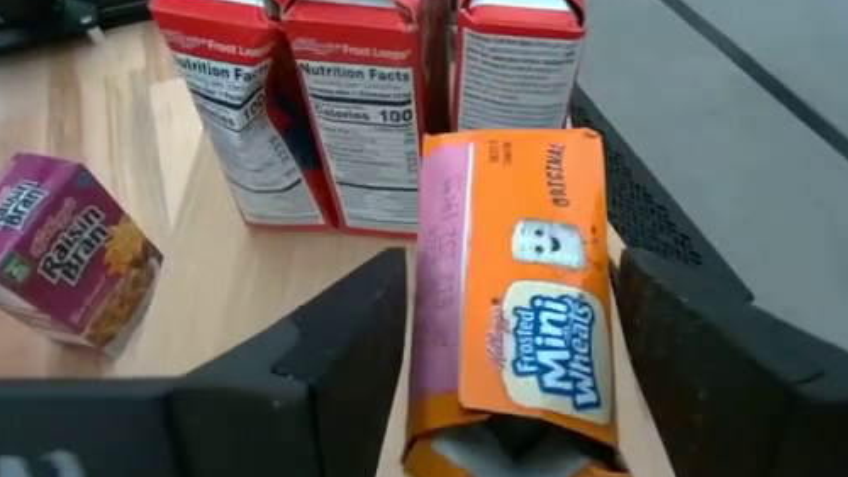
Measured at the fingertips, my distance to the orange box at (507,287) is 1.5 cm.
